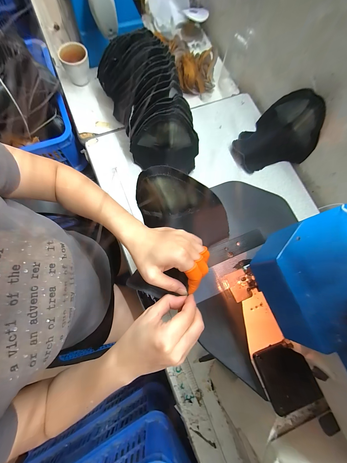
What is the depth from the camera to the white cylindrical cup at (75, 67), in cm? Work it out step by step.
Edges: (65, 43), (86, 85)
Real span across the line of sight ≈ 14.2 cm
Span in the image = √((86 - 65)² + (85 - 43)²) = 47 px
Focal length ≈ 170 px
Distance = focal length · real span / span in the image = 170 · 14.2 / 47 = 51.4 cm
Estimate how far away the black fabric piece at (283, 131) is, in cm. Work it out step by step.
Edges: (243, 170), (323, 98)
Real span across the line of sight ≈ 27.1 cm
Span in the image = √((323 - 243)² + (170 - 98)²) = 108 px
Distance = focal length · real span / span in the image = 170 · 27.1 / 108 = 42.7 cm
